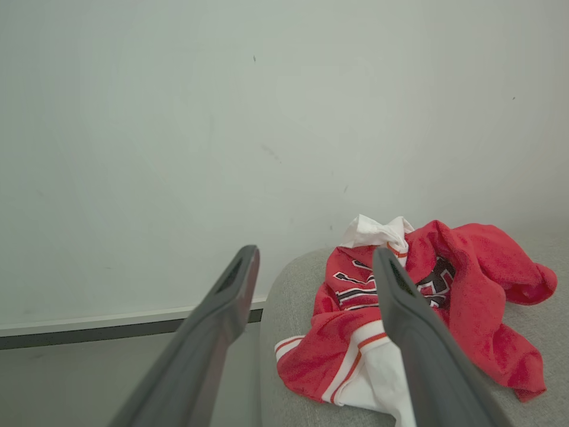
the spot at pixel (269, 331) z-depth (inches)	13
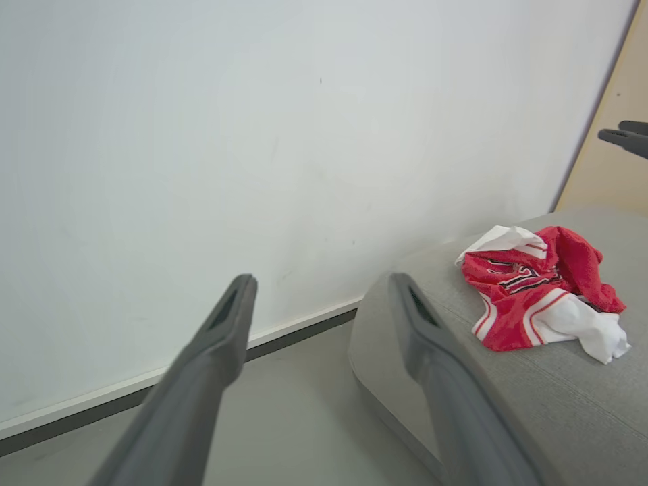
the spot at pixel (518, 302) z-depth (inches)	16
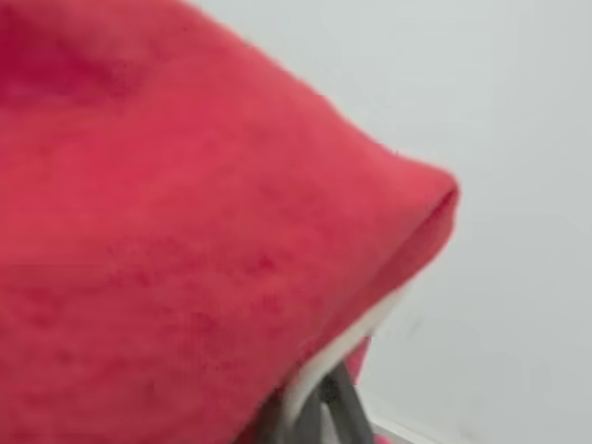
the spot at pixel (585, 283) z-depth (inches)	25
